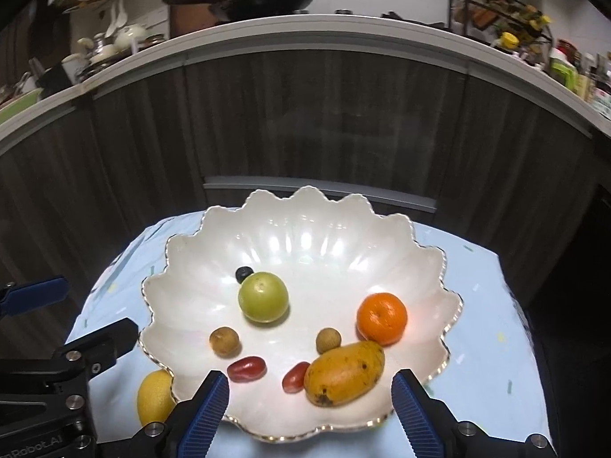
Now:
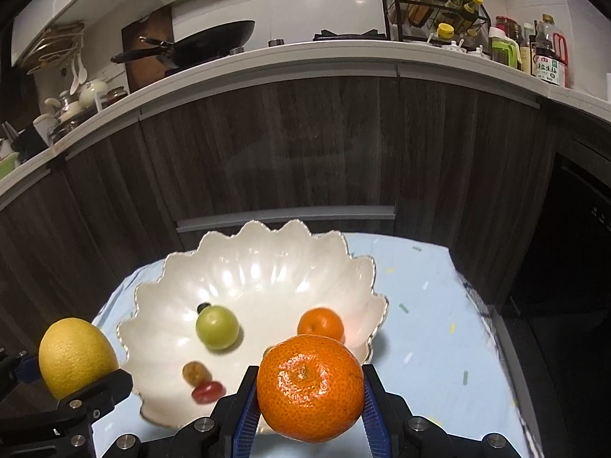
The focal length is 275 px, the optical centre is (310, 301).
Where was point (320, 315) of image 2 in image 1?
[386, 302]
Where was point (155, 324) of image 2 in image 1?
[186, 284]
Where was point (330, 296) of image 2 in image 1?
[388, 282]
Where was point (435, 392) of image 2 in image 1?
[482, 398]
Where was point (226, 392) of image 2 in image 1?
[268, 373]
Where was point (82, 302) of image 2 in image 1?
[88, 250]
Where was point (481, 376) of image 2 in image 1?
[522, 387]
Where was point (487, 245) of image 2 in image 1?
[515, 257]
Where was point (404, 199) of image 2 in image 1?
[446, 197]
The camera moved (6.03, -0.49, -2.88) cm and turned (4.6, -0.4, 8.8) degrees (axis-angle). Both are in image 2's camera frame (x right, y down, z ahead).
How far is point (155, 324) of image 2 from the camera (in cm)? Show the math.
Match in image 1: (186, 284)
Lens distortion: too large to triangulate
Depth ≈ 29.2 cm
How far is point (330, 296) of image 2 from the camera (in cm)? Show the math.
Match in image 1: (388, 282)
Lens distortion: small
Without the rotation = (388, 282) rotated by (-4.6, 0.4, -8.8) degrees = (388, 292)
Shift in x = 388 - 330 = 58 px
Pixels from centre = 388 - 310 = 78 px
Depth = (focal length × move right - pixels from centre × move ahead) / shift = (275 × 6.03 - 78 × (-2.88)) / 58 = (1658.25 - (-224.64)) / 58 = 1882.89 / 58 = 32.5 cm
